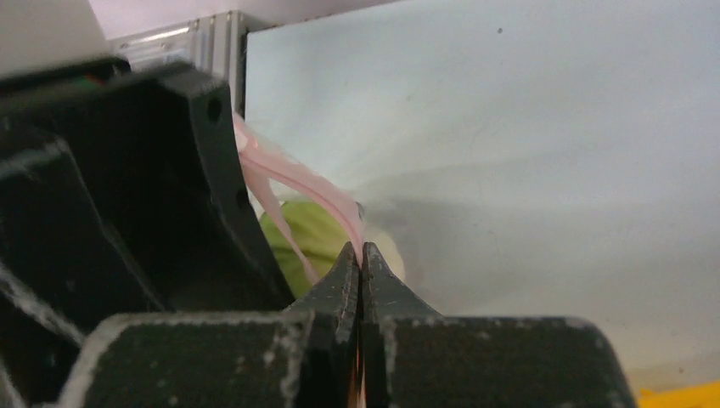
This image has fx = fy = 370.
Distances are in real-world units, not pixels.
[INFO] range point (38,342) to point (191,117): 69 mm.
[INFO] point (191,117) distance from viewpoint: 104 mm.
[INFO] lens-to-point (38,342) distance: 90 mm.
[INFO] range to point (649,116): 426 mm.
